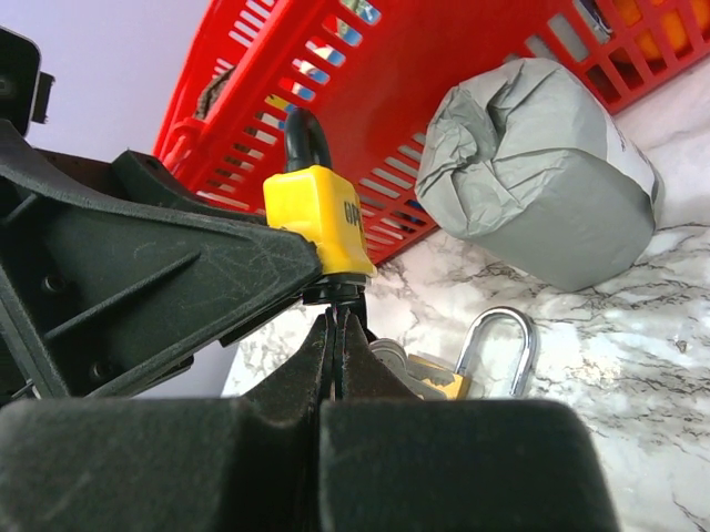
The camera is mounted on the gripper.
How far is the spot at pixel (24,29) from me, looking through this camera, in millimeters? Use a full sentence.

The spot at pixel (24,29) lies at roughly 577 mm from the camera.

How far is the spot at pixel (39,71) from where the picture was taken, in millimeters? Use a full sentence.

The distance between the lens and the spot at pixel (39,71) is 182 mm.

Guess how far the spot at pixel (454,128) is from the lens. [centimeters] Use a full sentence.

In camera coordinates, the spot at pixel (454,128) has a depth of 25.3 cm.

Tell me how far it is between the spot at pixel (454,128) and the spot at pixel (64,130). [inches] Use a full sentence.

The spot at pixel (454,128) and the spot at pixel (64,130) are 23.6 in apart.

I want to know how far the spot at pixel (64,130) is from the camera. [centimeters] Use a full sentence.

The z-distance from the camera to the spot at pixel (64,130) is 60.7 cm.

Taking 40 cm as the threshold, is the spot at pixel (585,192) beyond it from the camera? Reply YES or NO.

NO

